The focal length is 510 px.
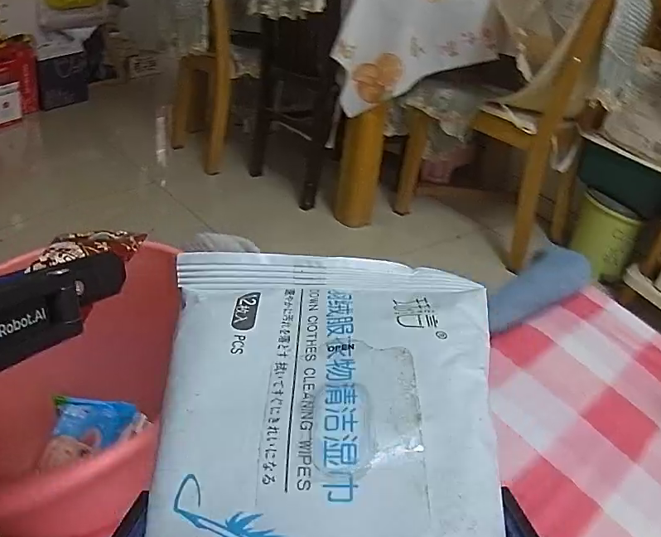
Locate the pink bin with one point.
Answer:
(12, 481)

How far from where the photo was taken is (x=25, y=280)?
111 millimetres

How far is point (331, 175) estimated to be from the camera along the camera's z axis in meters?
1.778

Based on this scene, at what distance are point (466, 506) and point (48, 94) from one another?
3169 millimetres

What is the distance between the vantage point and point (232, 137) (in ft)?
6.872

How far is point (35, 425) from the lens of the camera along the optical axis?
338mm

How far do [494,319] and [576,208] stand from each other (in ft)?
4.498

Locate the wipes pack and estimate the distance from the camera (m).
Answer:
(327, 506), 0.091 m

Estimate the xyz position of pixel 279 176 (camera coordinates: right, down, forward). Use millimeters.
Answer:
(-179, -332, 1795)

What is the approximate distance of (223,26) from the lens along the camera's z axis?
59.06 inches

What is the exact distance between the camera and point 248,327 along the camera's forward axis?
134 millimetres

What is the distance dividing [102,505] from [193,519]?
0.152 m

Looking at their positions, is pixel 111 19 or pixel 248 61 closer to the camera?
pixel 248 61

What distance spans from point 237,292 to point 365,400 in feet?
0.181

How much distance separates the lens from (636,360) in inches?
15.41

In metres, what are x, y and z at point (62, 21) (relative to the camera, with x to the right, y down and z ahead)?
(-1.554, -1.552, 2.494)

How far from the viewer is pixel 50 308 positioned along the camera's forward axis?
120mm

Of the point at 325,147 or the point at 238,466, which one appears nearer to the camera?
the point at 238,466

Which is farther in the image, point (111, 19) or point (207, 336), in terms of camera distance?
point (111, 19)
